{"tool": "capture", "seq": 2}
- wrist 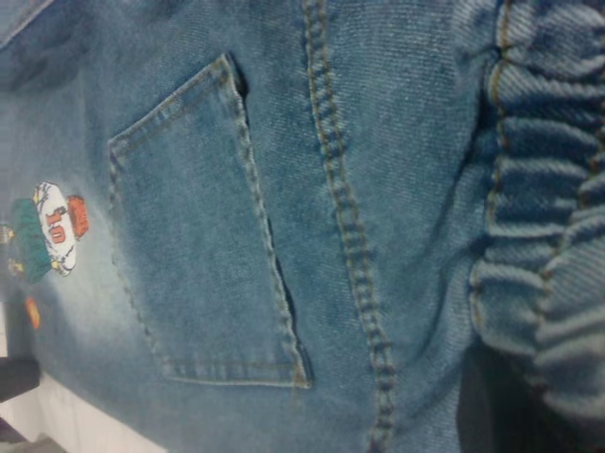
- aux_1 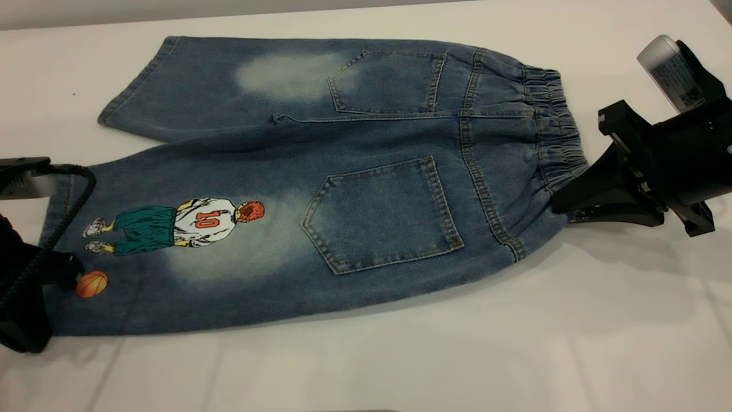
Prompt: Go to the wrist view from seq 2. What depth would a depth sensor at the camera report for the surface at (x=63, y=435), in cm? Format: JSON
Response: {"value_cm": 44}

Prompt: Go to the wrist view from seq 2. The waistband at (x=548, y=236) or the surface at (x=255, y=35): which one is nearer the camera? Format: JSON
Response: {"value": "waistband at (x=548, y=236)"}

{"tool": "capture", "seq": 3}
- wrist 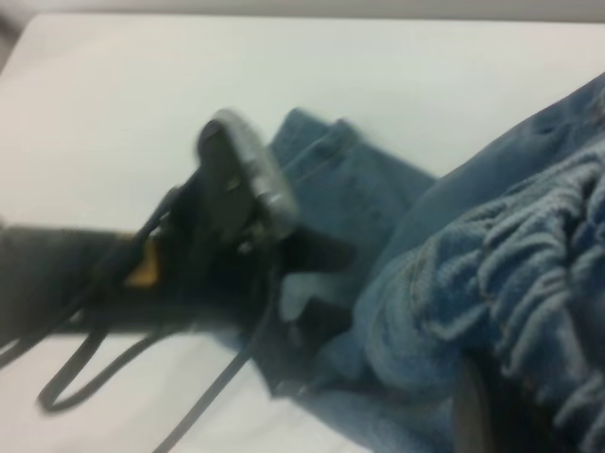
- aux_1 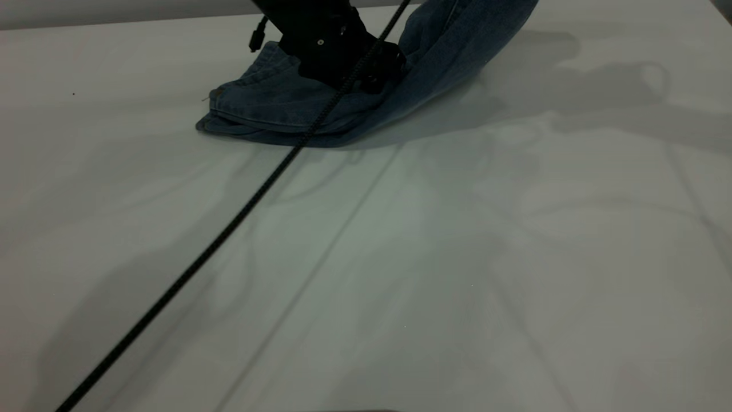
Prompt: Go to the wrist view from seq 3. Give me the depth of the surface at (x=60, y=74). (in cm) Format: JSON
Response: {"value_cm": 74}

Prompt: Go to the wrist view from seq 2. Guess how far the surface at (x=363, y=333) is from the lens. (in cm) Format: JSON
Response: {"value_cm": 17}

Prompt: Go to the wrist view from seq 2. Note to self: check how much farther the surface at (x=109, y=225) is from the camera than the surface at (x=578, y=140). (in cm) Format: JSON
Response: {"value_cm": 18}

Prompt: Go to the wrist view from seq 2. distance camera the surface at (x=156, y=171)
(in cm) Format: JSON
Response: {"value_cm": 25}

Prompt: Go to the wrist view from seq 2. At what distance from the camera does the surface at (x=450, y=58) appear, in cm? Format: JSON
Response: {"value_cm": 13}

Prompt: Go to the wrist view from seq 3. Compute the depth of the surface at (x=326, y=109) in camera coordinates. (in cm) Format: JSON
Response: {"value_cm": 46}

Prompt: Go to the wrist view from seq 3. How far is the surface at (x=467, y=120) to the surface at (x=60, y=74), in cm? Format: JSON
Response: {"value_cm": 56}

